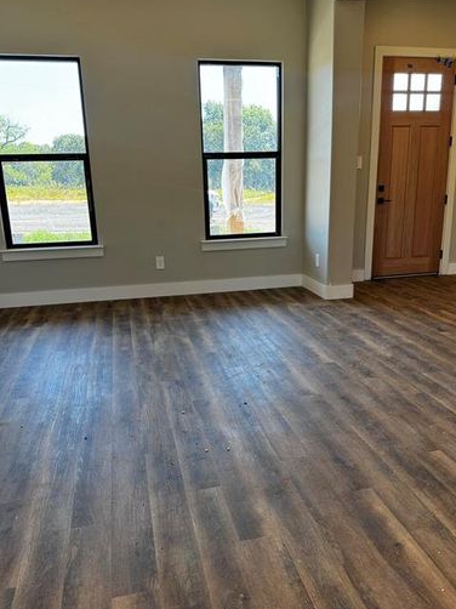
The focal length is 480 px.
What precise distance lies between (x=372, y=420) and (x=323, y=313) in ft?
6.51

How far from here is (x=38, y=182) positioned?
4687 millimetres

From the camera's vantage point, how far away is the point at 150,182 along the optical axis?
16.1 ft

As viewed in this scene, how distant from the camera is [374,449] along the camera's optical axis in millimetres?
2266

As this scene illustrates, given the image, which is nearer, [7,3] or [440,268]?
[7,3]

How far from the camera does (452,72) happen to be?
5328 millimetres

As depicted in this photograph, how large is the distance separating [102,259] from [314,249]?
2212 millimetres

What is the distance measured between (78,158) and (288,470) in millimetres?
3761

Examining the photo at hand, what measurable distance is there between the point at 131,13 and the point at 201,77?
0.82 meters

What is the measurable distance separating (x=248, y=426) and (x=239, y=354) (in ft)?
3.34

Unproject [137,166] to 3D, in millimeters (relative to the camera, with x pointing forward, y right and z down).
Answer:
(4828, -894, -1365)

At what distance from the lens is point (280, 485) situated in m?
2.02

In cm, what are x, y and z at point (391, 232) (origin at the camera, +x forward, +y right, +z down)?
(559, 191, -84)

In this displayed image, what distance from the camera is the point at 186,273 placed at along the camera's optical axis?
517 centimetres

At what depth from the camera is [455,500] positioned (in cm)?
189

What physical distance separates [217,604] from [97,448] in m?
1.09

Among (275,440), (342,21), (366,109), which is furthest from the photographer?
(366,109)

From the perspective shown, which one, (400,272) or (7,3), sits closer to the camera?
(7,3)

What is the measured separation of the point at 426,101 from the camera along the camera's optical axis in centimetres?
534

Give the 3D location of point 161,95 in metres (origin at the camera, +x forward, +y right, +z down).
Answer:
(4.73, -0.64, -2.03)

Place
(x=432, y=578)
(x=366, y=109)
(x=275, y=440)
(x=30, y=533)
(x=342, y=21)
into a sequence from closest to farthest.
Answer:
(x=432, y=578)
(x=30, y=533)
(x=275, y=440)
(x=342, y=21)
(x=366, y=109)

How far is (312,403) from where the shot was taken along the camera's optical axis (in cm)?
273

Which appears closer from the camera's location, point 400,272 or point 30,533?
point 30,533
